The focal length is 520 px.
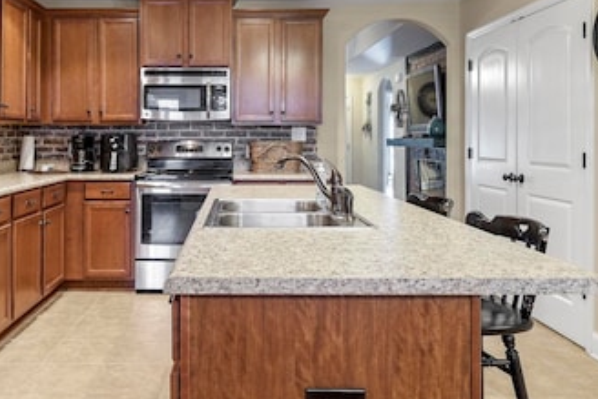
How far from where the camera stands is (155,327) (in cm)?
328

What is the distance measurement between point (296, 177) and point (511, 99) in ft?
5.38

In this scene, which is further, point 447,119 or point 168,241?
point 447,119

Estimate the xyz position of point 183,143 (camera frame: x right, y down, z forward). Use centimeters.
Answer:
(-103, -50, 447)

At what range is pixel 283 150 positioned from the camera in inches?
181

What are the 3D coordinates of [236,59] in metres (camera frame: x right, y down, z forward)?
(-0.53, -1.18, 4.21)

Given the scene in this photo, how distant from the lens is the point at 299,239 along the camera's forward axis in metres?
1.44

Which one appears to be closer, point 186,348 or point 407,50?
point 186,348

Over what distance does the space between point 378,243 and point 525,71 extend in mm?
2772

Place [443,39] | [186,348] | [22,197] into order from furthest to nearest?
1. [443,39]
2. [22,197]
3. [186,348]

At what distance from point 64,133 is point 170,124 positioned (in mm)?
958

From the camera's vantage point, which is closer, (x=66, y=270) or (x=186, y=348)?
(x=186, y=348)

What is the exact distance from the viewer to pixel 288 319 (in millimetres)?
1113

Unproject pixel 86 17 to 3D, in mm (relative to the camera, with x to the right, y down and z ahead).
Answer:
(-1782, -1526, 4027)

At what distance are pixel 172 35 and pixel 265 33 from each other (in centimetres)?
78

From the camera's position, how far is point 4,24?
3.30 m

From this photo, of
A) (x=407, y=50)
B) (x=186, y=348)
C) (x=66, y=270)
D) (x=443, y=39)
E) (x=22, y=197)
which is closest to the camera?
(x=186, y=348)

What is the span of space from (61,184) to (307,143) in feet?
6.93

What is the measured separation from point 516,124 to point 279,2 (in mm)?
2173

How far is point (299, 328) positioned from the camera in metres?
1.12

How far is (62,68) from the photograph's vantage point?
405cm

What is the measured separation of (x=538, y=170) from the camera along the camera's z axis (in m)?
3.59

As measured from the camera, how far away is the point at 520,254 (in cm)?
135
